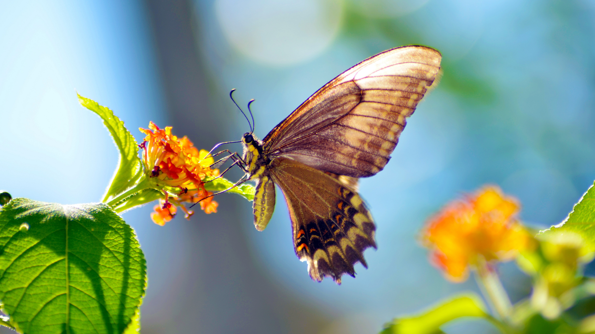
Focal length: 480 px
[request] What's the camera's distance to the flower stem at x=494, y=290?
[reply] 13.6 centimetres.
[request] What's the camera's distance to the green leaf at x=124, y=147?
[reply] 12.2 centimetres.
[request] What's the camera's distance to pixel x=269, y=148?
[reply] 17.9 centimetres.
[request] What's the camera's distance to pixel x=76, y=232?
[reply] 9.4 centimetres.
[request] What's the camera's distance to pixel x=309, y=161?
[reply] 18.2 centimetres.
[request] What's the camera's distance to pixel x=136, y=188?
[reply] 12.5 centimetres.
